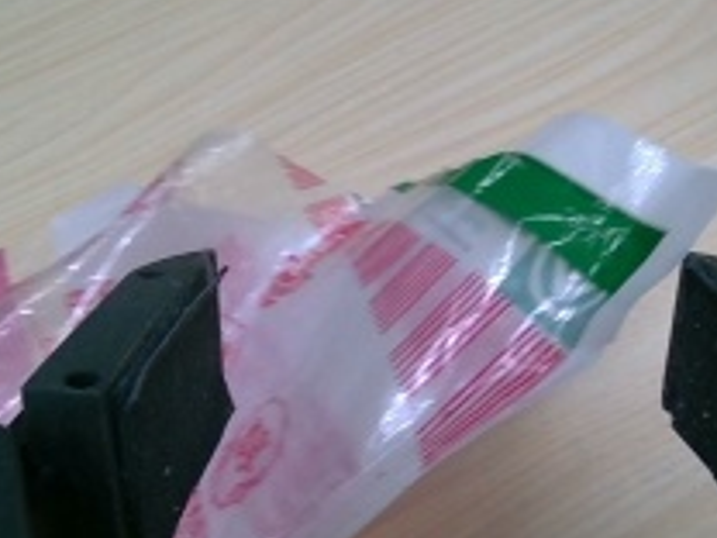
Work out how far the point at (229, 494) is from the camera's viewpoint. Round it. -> 13 centimetres
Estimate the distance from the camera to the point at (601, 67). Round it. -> 25 centimetres
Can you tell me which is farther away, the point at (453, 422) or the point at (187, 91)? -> The point at (187, 91)
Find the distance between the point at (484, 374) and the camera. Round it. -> 13 centimetres
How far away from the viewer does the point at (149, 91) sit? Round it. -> 29 centimetres
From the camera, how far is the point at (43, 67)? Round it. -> 31 centimetres
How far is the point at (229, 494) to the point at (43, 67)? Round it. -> 24 centimetres
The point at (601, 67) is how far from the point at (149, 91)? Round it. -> 16 centimetres
